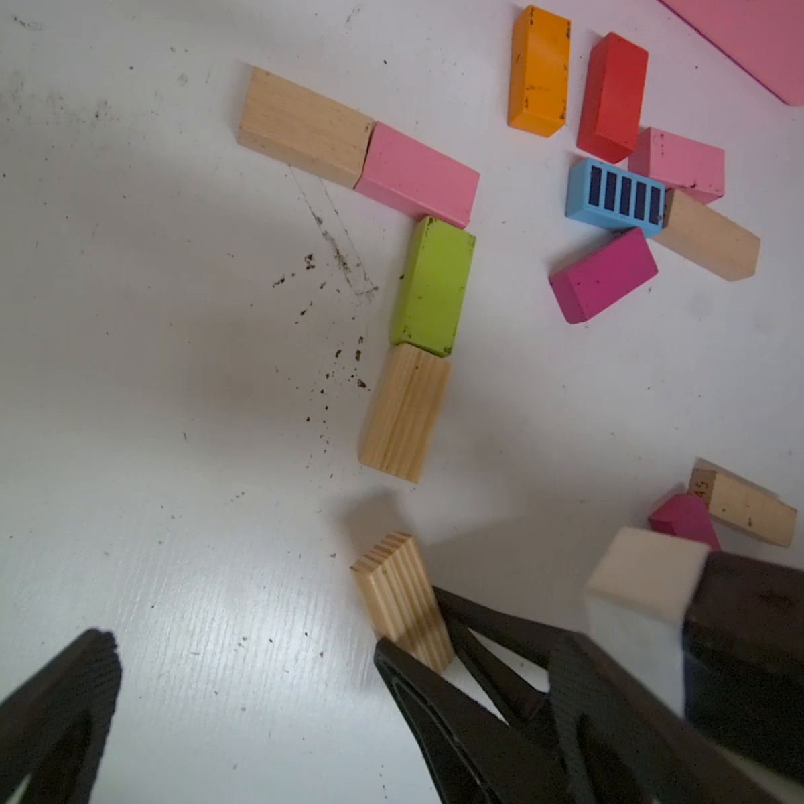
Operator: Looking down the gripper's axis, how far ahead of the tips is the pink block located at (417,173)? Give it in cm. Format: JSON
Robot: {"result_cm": 18.2}
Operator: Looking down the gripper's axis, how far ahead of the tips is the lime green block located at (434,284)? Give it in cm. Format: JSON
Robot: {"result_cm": 15.9}
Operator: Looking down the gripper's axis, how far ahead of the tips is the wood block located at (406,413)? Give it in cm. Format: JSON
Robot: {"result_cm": 12.8}
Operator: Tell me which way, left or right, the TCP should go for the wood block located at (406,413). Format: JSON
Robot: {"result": "right"}
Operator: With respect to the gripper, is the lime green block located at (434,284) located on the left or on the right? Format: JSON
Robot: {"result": "right"}
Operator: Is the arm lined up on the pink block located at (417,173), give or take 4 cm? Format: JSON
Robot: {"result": false}
